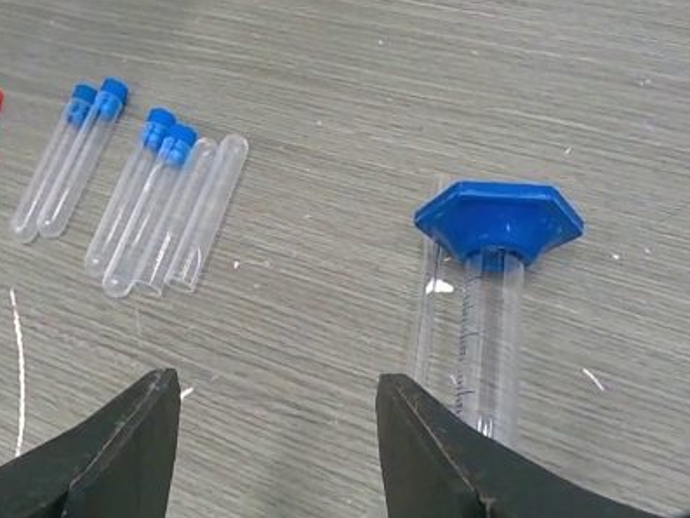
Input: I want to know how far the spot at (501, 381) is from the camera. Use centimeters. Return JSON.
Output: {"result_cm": 23.5}
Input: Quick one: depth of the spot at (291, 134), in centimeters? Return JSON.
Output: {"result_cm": 31.3}
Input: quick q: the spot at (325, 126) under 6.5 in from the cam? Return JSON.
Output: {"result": false}
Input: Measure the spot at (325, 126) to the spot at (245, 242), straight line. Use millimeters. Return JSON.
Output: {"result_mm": 67}
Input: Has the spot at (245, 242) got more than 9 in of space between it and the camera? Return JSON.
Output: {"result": true}
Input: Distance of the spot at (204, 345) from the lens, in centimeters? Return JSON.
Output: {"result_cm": 26.7}
